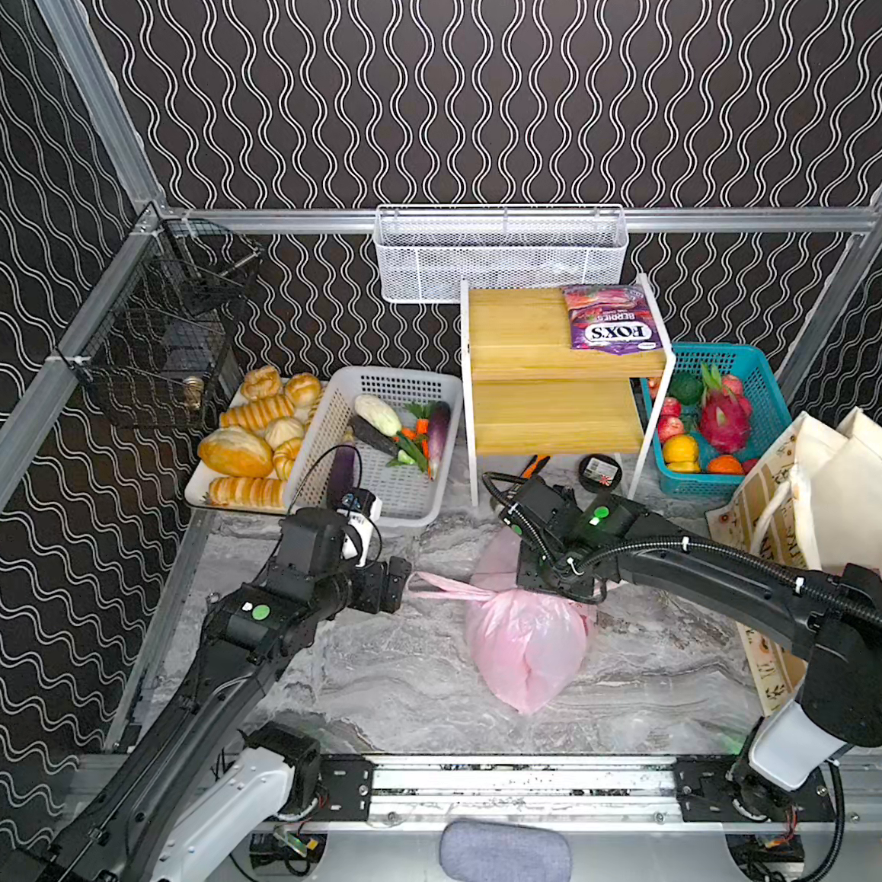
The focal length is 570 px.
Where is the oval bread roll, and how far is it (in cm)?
(228, 451), 105.6 cm
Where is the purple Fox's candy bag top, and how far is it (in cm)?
(618, 321), 81.7 cm
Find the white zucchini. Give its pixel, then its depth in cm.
(376, 412), 109.3 cm
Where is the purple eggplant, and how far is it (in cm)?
(439, 426), 107.7 cm
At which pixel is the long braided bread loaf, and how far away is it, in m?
(244, 493), 1.032 m
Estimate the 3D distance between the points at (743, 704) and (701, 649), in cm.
9.2
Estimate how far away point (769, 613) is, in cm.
47.2
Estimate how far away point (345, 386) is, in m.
1.140
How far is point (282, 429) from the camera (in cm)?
109.6
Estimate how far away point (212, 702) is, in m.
0.475
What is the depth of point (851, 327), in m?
1.047
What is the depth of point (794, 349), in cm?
117.2
